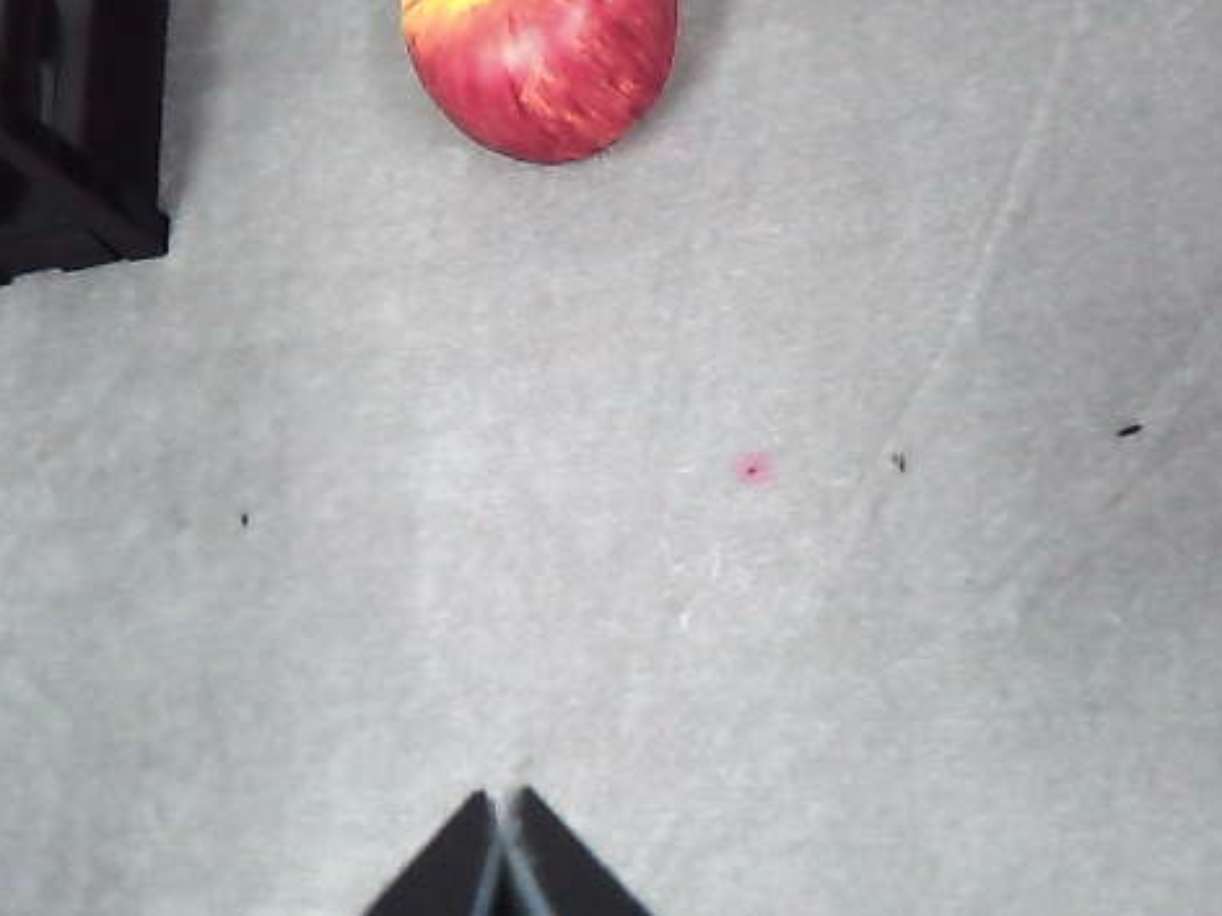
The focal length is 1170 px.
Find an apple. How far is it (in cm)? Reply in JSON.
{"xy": [543, 66], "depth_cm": 30.3}
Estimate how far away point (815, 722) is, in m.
0.304
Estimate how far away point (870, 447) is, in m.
0.311
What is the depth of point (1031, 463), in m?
0.297
